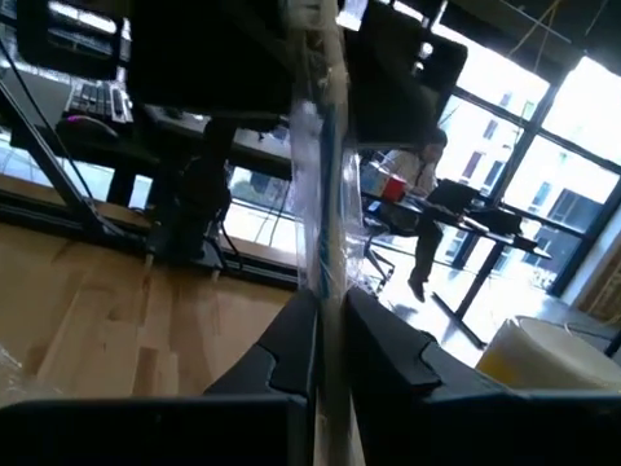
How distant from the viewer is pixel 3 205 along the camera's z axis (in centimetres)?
59.1

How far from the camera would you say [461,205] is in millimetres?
2944

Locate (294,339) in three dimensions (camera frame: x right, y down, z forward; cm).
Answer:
(-0.3, 1.9, 7.5)

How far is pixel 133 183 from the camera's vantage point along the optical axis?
0.992 meters

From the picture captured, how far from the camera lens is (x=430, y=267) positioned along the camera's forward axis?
3.325m

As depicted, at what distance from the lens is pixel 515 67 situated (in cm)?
381.7

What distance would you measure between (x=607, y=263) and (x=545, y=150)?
156.4cm

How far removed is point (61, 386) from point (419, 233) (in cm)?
305.7

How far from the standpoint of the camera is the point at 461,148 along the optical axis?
401.0 cm

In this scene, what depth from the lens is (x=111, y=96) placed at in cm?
116.2

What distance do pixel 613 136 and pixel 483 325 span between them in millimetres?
2684

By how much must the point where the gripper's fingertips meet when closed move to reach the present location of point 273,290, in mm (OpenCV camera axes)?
(-71, 82, 616)

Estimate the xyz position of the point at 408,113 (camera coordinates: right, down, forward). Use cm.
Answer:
(3.0, -3.7, 13.1)

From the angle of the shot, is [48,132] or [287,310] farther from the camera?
[48,132]

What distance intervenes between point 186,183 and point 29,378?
0.337 m

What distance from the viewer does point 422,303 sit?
11.152ft

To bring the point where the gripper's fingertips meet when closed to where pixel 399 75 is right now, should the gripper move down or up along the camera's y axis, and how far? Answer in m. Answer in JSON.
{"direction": "up", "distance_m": 0.070}

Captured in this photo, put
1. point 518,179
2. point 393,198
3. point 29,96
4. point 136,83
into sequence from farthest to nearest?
point 518,179, point 393,198, point 29,96, point 136,83

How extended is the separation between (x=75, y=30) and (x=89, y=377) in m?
0.359

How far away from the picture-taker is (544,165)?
4.362m

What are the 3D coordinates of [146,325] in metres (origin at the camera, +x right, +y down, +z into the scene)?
(-0.201, 0.114, 0.504)

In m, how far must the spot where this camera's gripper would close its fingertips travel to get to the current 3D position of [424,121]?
0.060

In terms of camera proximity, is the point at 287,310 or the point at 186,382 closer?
the point at 287,310

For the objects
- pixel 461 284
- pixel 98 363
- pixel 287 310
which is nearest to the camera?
pixel 287 310

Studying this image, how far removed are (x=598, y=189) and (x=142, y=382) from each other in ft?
17.733

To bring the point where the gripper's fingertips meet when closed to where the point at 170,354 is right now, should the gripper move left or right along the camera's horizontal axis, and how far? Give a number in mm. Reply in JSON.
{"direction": "left", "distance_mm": 169}
